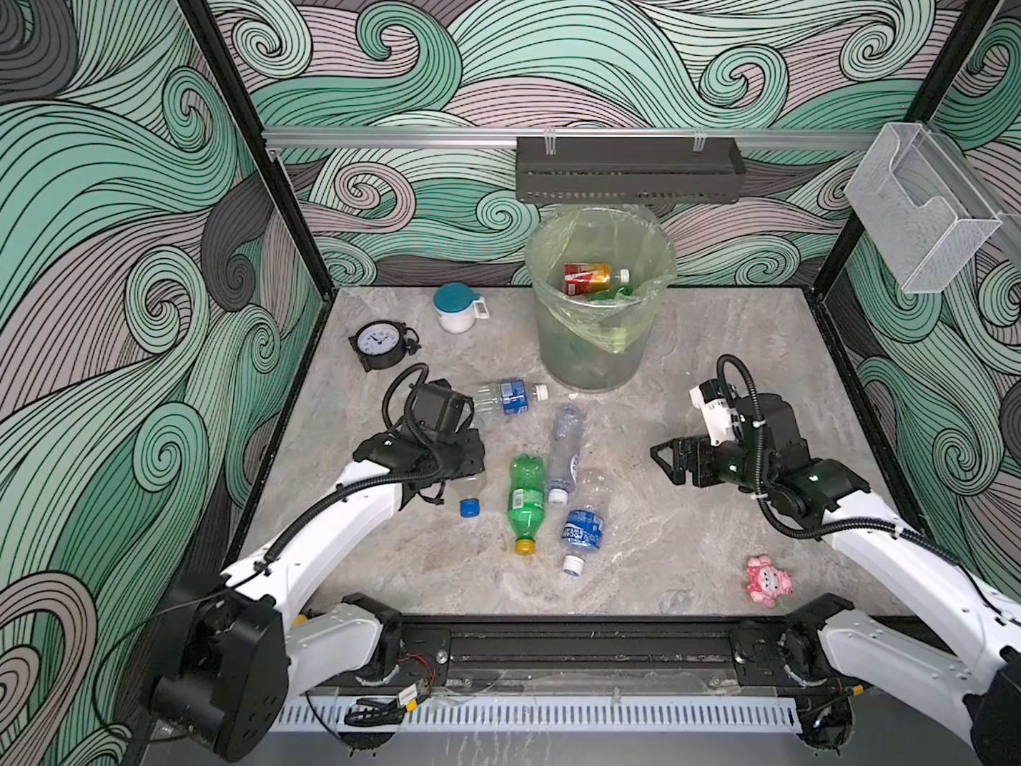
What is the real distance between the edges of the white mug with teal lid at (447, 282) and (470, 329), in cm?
11.5
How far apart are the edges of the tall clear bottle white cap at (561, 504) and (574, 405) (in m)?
0.189
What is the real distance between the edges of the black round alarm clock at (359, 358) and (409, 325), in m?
0.125
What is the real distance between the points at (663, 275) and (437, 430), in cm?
45.4
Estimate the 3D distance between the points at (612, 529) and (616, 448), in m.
0.152
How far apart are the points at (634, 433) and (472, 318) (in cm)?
43.0
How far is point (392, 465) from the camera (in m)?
0.576
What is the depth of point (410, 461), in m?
0.584
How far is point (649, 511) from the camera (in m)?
0.895
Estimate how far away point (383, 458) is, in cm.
58.3
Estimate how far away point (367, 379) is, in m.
1.073
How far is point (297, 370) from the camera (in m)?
1.138
